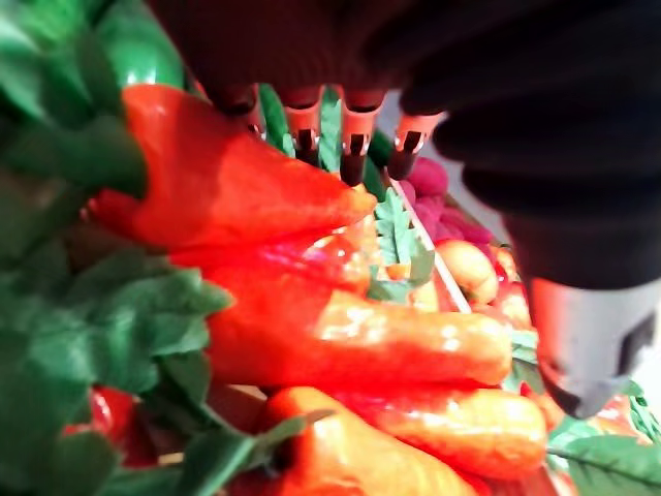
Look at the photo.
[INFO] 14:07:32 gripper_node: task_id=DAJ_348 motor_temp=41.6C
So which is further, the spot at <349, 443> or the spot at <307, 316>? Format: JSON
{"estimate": "spot at <307, 316>"}
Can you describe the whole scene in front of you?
Several large, shiny red and orange pepper-like or carrot-like pieces of produce lie in a pile, with green leaves to the left and among them. Past a pale divider there are rounder items, some pinkish and some orange-red. The dark fingers of my robotic hand reach in from the top and right.
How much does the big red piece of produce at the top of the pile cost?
I can't tell its price from a photo.
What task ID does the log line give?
DAJ_348
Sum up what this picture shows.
It shows a dark robotic hand reaching over a display of glossy red and orange produce with green leaves.
